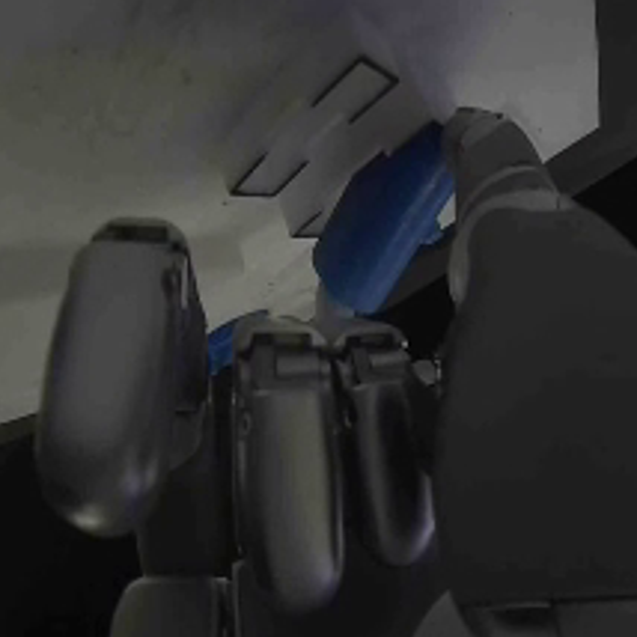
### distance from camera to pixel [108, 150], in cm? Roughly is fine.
The depth is 10 cm.

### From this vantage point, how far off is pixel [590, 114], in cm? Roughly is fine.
The camera is 23 cm from pixel [590, 114].

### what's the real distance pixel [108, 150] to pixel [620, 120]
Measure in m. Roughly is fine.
The distance is about 0.39 m.

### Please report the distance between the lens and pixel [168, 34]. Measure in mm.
It's roughly 77 mm from the lens.

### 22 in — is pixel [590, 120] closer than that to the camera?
Yep.

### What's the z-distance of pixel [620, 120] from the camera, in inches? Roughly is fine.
Pixel [620, 120] sits about 11 in away.

